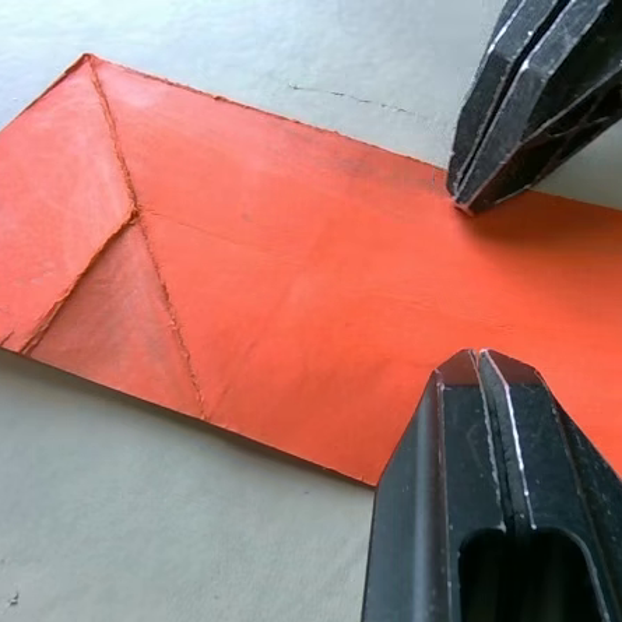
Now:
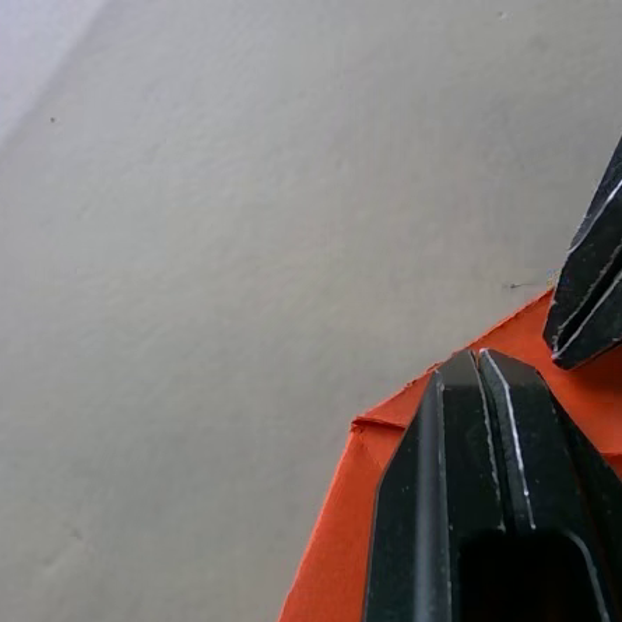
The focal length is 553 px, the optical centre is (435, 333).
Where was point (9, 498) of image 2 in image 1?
out of view
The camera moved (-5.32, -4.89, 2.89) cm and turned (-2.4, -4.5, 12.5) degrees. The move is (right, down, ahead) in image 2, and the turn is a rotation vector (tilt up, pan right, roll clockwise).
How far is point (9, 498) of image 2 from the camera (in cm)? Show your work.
Same point in image 1: out of view, so can't triangulate
Depth by eye ~ 10.7 cm
